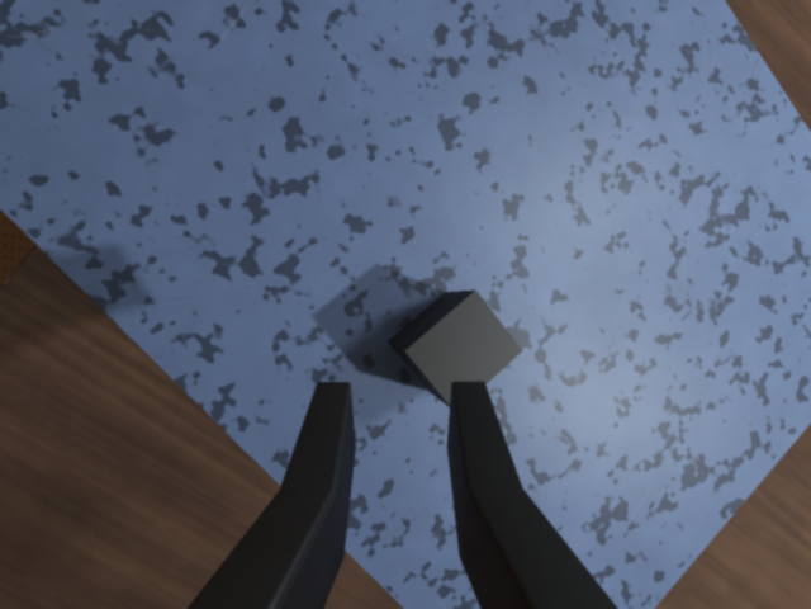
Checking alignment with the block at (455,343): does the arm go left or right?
Right

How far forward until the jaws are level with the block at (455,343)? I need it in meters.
0.068 meters

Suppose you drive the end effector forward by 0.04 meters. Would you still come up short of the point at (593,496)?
Yes

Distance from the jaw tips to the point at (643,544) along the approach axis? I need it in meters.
0.064 meters

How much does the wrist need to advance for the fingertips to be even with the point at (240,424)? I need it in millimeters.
69 millimeters

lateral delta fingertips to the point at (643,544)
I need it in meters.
0.127 meters to the right

